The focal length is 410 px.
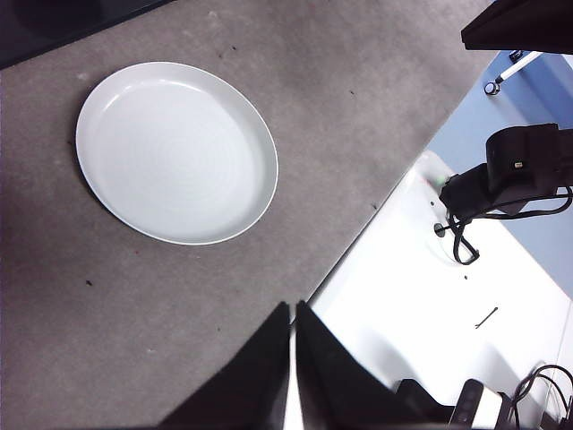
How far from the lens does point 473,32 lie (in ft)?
0.906

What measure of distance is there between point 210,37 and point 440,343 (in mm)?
441

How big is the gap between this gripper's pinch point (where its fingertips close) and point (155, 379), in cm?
25.2

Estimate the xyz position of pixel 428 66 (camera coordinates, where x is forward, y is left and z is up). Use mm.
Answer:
(655, -217, 239)

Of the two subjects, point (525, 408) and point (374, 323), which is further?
point (525, 408)

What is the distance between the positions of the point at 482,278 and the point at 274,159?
33.1 cm

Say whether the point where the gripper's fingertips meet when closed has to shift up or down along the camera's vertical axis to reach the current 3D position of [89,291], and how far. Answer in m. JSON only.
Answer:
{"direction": "down", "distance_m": 0.031}

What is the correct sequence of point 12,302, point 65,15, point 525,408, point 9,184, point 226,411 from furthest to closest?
point 525,408, point 65,15, point 9,184, point 12,302, point 226,411

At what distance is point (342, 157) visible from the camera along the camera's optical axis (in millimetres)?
501

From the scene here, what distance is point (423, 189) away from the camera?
1.806ft

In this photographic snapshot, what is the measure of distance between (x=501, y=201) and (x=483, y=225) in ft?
0.402

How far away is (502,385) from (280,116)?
0.428 m

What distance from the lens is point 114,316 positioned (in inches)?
12.81

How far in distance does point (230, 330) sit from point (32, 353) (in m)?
0.150

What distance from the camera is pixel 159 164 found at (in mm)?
381

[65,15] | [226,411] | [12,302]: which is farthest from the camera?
[65,15]

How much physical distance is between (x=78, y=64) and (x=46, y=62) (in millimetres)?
26

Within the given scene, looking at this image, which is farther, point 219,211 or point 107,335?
point 219,211

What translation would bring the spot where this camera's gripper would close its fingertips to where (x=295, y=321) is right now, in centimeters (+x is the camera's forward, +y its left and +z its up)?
(27.6, -0.1, -7.4)

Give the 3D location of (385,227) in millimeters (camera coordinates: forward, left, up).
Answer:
(495, -112, -15)

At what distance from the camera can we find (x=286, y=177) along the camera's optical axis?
45.1 centimetres

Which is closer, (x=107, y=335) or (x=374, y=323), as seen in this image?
(x=107, y=335)

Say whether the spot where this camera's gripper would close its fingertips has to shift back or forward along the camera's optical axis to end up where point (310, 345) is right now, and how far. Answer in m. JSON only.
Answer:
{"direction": "back", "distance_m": 0.030}

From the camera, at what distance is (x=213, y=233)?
1.249 ft

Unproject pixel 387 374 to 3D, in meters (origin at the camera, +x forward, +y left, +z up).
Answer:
(0.430, -0.099, -0.167)

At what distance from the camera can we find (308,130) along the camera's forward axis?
1.603 feet

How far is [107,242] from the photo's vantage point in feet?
1.116
